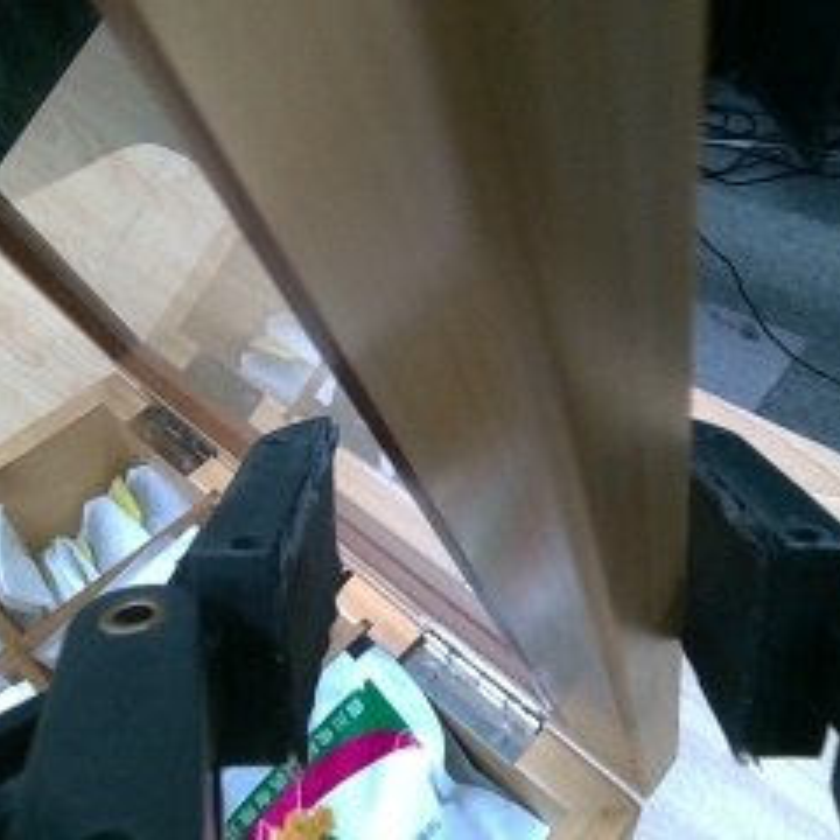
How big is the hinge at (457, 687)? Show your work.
Real size ≈ 3.7 cm
Opposite edges: (413, 652), (531, 745)
Size in the image = sqrt((531 - 413)^2 + (745 - 652)^2) = 150 px
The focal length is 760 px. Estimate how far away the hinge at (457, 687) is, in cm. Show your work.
Distance = focal length * real size / size in the image = 760 * 3.7 / 150 = 18.7 cm
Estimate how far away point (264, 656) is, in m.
0.074
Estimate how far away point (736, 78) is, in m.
1.928
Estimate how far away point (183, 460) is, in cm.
25.3
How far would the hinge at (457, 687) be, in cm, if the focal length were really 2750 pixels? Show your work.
Distance = focal length * real size / size in the image = 2750 * 3.7 / 150 = 67.8 cm
